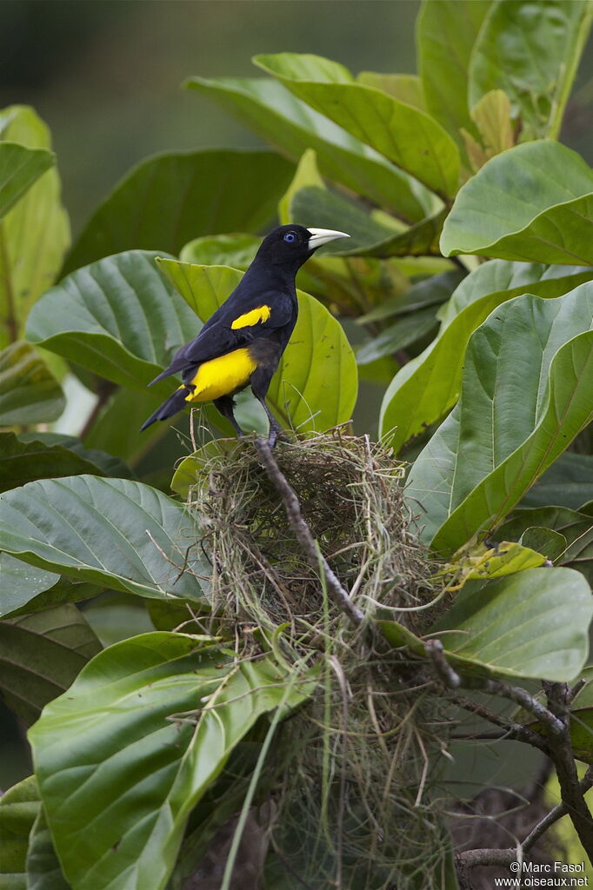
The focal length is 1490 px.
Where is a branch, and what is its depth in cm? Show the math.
Pixel: (307, 534)
Opposite edges: (256, 441), (356, 626)
Size in pixels = √((356 - 256)² + (626 - 441)²) = 210 px
True size ≈ 14.5 cm
Depth = focal length × true size / size in pixels = 1490 × 14.5 / 210 = 102.9 cm
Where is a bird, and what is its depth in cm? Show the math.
Pixel: (246, 330)
Opposite edges: (141, 430), (309, 227)
Size in pixels = √((309 - 141)² + (430 - 227)²) = 264 px
True size ≈ 22.0 cm
Depth = focal length × true size / size in pixels = 1490 × 22.0 / 264 = 124.2 cm
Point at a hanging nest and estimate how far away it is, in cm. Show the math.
Pixel: (359, 674)
Opposite edges: (288, 443), (383, 885)
Size in pixels = √((383 - 288)² + (885 - 443)²) = 452 px
True size ≈ 31.5 cm
Depth = focal length × true size / size in pixels = 1490 × 31.5 / 452 = 103.8 cm
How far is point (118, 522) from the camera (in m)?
1.174
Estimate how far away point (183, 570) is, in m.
1.128
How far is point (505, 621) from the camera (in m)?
1.012
